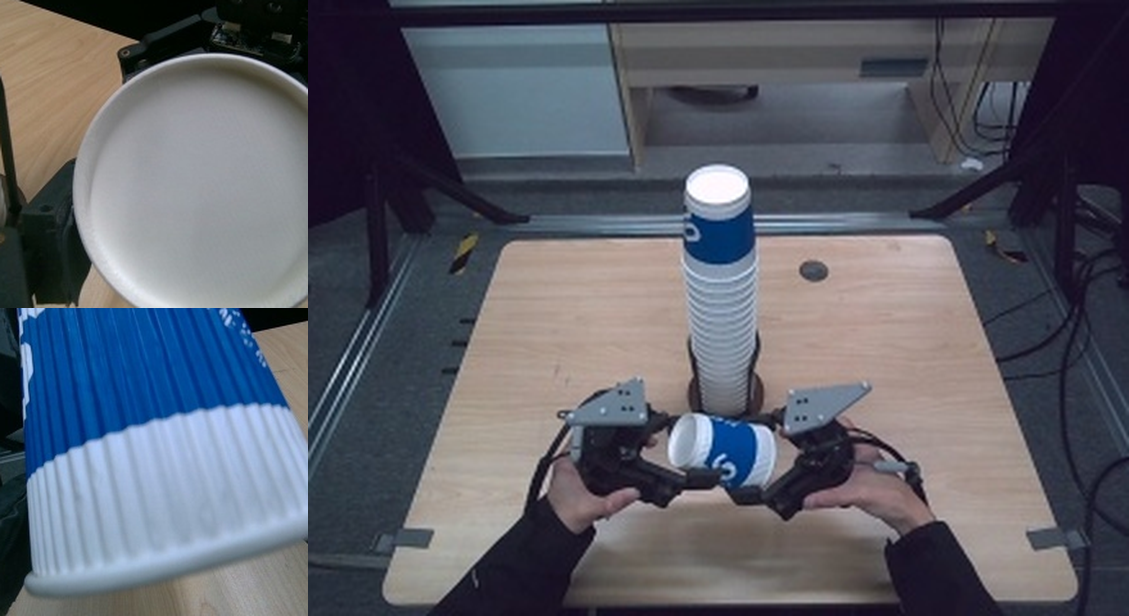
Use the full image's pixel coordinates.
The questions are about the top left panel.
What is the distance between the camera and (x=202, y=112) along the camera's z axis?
75 millimetres

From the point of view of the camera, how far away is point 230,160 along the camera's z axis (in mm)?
75

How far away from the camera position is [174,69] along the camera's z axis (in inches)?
2.87

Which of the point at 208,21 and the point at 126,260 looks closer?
the point at 126,260

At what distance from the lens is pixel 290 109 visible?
0.073 meters

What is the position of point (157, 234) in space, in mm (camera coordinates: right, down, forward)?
(1, 20, 77)

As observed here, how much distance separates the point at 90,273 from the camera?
8.75 inches

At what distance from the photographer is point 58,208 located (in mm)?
74

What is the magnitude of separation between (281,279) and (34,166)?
25.5cm

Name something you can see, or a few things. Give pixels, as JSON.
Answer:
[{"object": "black wire holder", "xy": [0, 119]}]

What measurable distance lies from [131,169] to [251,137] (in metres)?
0.030

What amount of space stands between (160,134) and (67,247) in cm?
3.4

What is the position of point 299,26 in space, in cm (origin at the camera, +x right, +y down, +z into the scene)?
(7.5, -6.5, 15.6)

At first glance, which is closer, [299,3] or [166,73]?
[166,73]

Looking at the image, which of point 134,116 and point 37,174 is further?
point 37,174

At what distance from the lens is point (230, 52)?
16.6 centimetres

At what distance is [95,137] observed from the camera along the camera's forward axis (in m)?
0.076
